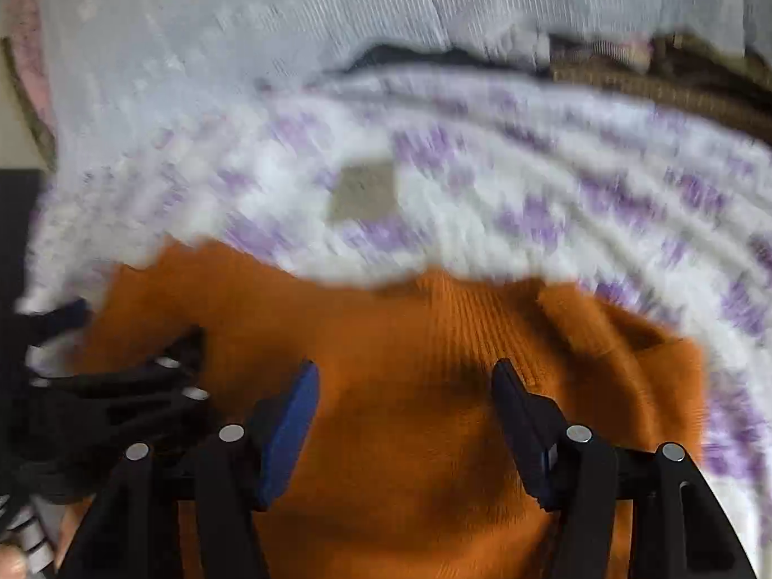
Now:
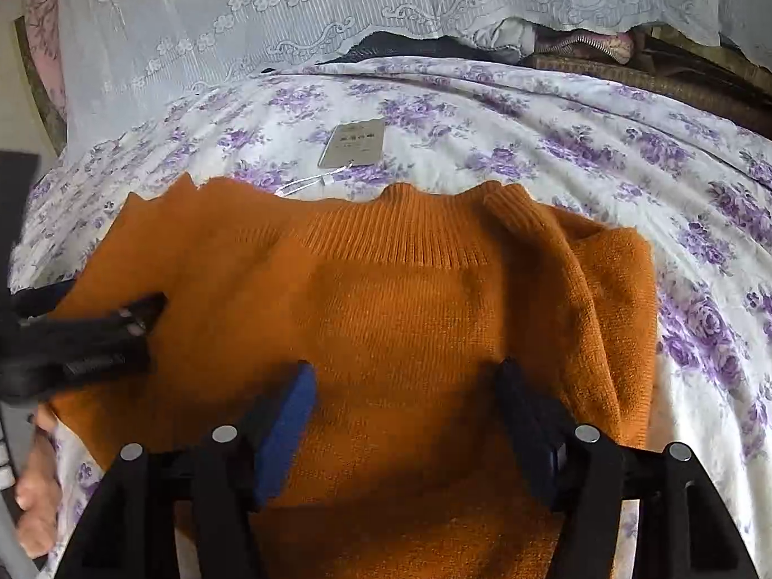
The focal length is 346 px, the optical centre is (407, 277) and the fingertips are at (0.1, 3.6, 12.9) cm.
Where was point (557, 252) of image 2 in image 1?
[617, 369]
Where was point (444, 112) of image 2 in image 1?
[464, 152]
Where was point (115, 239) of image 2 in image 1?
[109, 325]
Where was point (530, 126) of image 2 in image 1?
[562, 170]
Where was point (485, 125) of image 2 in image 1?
[512, 169]
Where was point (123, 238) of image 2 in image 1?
[118, 324]
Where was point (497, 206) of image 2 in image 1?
[552, 314]
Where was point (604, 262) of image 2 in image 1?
[662, 379]
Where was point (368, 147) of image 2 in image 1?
[380, 197]
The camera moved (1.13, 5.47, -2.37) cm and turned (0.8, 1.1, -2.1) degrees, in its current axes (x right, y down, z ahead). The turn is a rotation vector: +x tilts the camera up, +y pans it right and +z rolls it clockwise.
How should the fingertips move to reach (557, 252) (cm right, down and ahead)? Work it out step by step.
Same point in image 1: (617, 369)
Lens distortion: too large to triangulate
Depth by eye: about 13.2 cm
Right of the camera: about 6.2 cm
Down from the camera: about -1.0 cm
From the fingertips = (right, down, depth) - fingertips = (6.2, -1.0, 13.2) - (0.1, 3.6, 12.9) = (6.1, -4.6, 0.3) cm
Between the fingers? no
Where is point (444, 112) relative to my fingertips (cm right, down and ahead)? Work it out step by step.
Same point in image 1: (464, 152)
Lens distortion: too large to triangulate
Depth by eye: about 29.7 cm
Right of the camera: about 3.5 cm
Down from the camera: about -15.5 cm
From the fingertips = (right, down, depth) - fingertips = (3.5, -15.5, 29.7) - (0.1, 3.6, 12.9) = (3.4, -19.1, 16.8) cm
Between the fingers? no
